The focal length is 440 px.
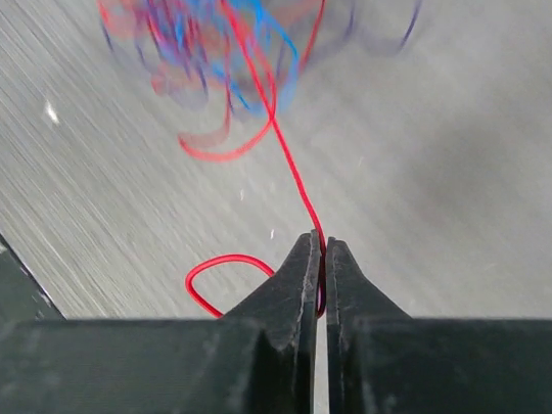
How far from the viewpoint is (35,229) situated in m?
0.373

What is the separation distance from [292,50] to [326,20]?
0.099 feet

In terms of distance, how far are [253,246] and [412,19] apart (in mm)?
188

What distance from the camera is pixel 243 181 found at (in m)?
0.318

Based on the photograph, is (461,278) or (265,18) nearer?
(461,278)

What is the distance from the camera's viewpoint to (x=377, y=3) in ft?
0.931

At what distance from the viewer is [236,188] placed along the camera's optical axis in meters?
0.320

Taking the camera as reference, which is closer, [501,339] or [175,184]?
[501,339]

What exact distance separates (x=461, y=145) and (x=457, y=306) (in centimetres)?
10.5

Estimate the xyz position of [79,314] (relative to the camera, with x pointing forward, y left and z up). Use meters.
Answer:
(0.365, 0.151, -0.083)

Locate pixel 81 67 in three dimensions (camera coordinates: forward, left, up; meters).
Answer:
(0.353, 0.147, 0.106)

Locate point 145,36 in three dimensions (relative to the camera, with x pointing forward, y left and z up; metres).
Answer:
(0.336, 0.095, 0.126)

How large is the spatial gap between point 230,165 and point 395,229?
12.4 cm

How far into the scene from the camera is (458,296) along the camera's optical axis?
27.7 centimetres

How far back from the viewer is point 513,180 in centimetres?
26.3

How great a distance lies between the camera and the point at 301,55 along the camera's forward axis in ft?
0.988

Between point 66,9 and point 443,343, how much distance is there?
40.0 centimetres

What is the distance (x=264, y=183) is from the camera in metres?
0.314

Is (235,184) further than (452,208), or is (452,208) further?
(235,184)

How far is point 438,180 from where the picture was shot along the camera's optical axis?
27.8cm

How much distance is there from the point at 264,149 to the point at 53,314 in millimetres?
216

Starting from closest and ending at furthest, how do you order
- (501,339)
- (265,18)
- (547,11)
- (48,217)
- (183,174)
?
(501,339), (547,11), (265,18), (183,174), (48,217)

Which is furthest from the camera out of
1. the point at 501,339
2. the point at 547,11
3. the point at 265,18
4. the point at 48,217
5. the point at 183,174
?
the point at 48,217
